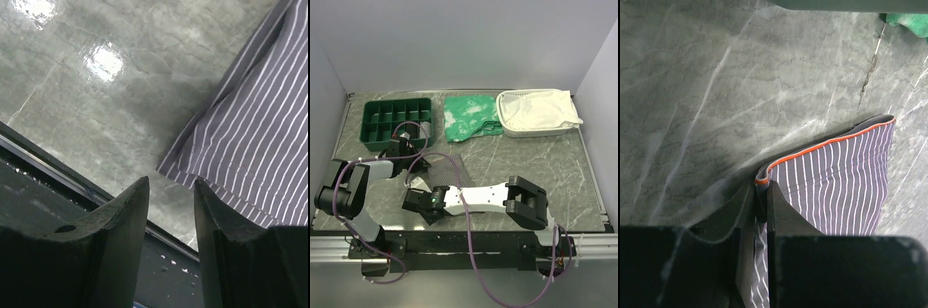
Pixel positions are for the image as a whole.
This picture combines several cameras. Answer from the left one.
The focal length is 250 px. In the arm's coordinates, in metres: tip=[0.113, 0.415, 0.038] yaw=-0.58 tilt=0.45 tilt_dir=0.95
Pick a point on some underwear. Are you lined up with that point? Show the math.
Underwear: at (290, 115)
Where the gripper would land: (171, 165)
Error right in the image ≈ 0.076 m
Error up in the image ≈ 0.034 m
Image right, in the arm's axes = (cos(yaw), sin(yaw)) = (cos(-0.58), sin(-0.58)) = (0.836, -0.548)
Image up, in the arm's axes = (-sin(yaw), cos(yaw)) = (0.548, 0.836)
Move = error right * image right + error up * image up = 0.076 * (0.836, -0.548) + 0.034 * (0.548, 0.836) = (0.082, -0.013) m
New position = tip + move = (0.113, 0.415) + (0.082, -0.013) = (0.195, 0.402) m
Distance to move = sqrt(0.082^2 + (-0.013)^2) = 0.083 m
Lined up (within 0.02 m)? 0.083 >= 0.02, so no
